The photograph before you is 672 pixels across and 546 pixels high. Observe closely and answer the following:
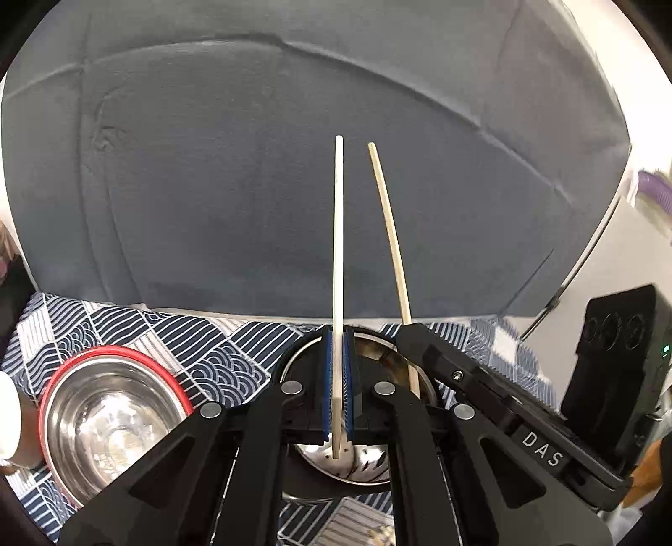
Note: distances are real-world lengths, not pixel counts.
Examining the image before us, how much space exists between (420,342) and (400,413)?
6.3cm

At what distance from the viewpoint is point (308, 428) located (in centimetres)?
6.7

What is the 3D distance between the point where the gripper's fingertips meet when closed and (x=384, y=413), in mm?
61

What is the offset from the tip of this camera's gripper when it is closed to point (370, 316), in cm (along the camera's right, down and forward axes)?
(5.5, 3.2, 26.5)

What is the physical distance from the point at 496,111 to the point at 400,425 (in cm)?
30.5

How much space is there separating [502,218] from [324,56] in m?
0.309

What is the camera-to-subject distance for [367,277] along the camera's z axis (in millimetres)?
332

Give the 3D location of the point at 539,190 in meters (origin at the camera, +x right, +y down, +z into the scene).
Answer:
(0.310, -0.127, 0.286)

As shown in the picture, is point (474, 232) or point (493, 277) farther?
point (493, 277)

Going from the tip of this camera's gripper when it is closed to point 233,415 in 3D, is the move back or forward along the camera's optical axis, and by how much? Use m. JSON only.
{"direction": "back", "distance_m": 0.059}

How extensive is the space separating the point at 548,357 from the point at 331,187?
846 mm

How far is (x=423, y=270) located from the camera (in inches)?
13.61

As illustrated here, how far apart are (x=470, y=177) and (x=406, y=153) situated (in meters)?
0.092

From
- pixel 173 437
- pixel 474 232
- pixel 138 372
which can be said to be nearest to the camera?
pixel 173 437

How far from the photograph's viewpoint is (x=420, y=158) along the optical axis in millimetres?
230

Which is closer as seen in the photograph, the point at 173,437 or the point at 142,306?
the point at 173,437

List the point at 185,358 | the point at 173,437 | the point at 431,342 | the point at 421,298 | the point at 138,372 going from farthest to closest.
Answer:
the point at 421,298, the point at 185,358, the point at 138,372, the point at 431,342, the point at 173,437

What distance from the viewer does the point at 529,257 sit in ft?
1.297

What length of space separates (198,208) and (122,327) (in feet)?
0.653

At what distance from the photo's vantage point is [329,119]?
7.47 inches

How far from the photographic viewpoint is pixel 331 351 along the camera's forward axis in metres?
0.104

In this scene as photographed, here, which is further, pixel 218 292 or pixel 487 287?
pixel 487 287

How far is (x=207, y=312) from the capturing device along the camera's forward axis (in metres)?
0.314

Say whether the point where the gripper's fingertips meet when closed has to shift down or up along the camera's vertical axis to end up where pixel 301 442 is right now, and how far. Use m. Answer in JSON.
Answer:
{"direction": "down", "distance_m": 0.018}

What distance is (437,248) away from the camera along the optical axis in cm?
32.2

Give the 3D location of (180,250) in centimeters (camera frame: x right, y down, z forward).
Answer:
(-16.6, -2.4, 24.3)

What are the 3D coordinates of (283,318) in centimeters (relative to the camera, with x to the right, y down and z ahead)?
(-7.2, 6.4, 35.3)
